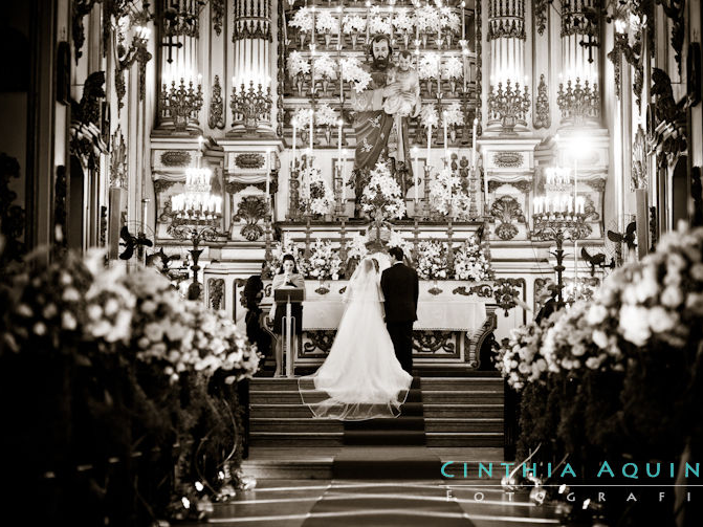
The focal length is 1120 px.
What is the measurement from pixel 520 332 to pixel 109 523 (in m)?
5.04

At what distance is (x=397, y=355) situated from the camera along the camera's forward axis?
1501 centimetres

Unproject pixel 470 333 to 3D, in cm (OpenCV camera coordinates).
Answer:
(182, 107, 1701)

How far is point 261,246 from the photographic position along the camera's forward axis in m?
19.4

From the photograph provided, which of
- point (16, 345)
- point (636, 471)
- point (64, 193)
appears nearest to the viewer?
point (16, 345)

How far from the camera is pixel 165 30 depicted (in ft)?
65.5

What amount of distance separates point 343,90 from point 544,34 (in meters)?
3.79

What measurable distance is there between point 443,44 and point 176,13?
5.01m

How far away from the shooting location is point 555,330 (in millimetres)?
9088

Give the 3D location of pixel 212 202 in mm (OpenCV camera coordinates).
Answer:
(-1844, -804, 14799)

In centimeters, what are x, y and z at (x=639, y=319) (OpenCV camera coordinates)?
(167, 32, 646)

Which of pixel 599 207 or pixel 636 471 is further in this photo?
pixel 599 207

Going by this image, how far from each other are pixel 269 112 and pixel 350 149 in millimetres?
1643

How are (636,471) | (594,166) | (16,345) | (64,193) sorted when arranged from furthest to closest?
(594,166)
(64,193)
(636,471)
(16,345)

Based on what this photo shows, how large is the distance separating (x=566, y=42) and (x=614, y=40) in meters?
1.37

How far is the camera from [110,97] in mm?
16094

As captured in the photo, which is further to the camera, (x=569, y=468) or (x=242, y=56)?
(x=242, y=56)

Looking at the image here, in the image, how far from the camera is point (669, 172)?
42.2 feet

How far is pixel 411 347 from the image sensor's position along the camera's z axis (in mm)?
14991

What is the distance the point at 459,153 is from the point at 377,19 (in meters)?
2.90

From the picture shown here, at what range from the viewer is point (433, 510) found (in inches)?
369

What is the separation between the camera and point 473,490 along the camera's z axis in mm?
10829

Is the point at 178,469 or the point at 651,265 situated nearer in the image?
the point at 651,265
